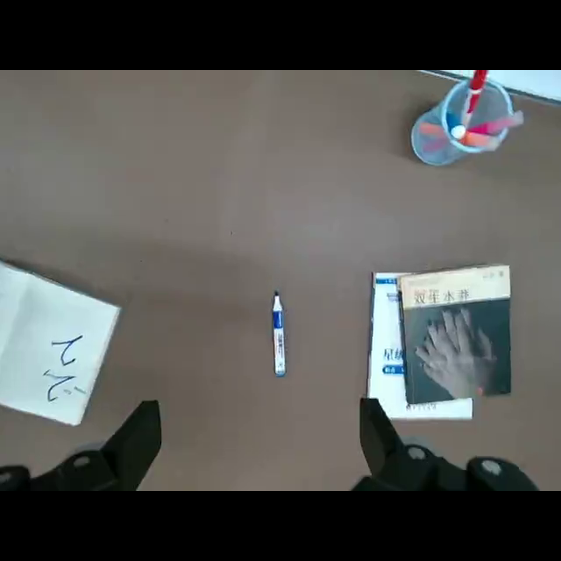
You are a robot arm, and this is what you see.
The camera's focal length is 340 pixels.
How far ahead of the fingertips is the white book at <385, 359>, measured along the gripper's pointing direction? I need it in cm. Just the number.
37.8

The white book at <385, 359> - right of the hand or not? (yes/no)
yes

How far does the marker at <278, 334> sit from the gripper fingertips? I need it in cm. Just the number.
38.2

